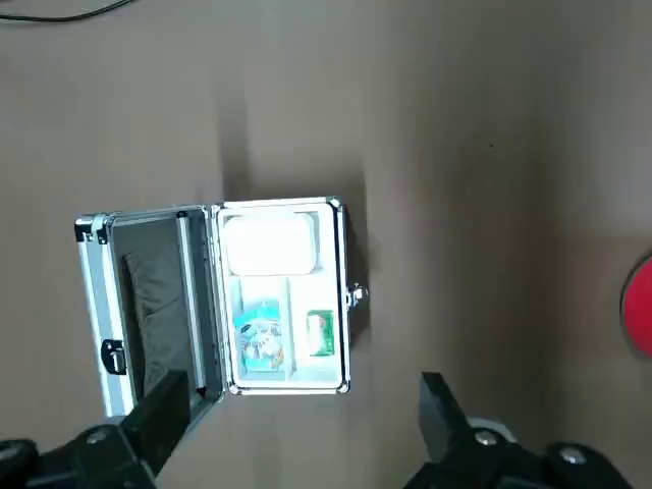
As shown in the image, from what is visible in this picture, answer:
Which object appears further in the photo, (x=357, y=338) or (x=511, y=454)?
(x=357, y=338)

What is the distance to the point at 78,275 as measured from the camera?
2.069 ft

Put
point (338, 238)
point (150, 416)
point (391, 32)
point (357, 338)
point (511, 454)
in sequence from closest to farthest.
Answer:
point (511, 454)
point (150, 416)
point (338, 238)
point (391, 32)
point (357, 338)

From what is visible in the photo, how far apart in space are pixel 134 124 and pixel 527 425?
0.763 m

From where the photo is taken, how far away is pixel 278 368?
0.528 m

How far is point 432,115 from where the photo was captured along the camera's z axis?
0.557 meters

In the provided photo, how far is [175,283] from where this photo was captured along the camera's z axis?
0.462 meters

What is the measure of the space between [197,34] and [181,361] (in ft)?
1.483

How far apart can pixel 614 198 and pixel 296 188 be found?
456mm

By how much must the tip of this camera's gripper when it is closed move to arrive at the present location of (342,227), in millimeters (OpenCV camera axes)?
(26, -77, 315)

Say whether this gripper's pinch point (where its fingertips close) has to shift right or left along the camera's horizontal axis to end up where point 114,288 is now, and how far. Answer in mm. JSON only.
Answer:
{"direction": "left", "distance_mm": 174}

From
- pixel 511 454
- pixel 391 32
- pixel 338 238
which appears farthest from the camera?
pixel 391 32

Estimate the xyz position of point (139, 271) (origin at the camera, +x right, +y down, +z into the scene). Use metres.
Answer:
(-0.191, 0.022, 0.399)

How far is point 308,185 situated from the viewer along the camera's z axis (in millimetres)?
584

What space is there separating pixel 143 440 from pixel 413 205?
0.516 m

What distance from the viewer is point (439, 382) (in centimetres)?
12.9

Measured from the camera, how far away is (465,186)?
56.9 cm

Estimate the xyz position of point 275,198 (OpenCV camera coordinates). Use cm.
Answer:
(-7.8, -7.8, 59.0)

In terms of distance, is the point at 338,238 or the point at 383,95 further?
the point at 383,95

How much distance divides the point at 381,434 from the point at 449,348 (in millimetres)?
181

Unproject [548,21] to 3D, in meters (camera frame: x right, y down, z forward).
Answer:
(0.298, -0.309, 0.529)

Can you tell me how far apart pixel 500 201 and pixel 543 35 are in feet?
0.750

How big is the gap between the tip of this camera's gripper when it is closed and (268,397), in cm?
52.9

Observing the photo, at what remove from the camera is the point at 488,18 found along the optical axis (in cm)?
53.3

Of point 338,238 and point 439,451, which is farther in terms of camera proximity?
point 338,238

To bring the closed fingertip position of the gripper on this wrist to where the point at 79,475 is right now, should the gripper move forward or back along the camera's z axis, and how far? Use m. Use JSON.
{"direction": "back", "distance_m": 0.076}

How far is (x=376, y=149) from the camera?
0.570 m
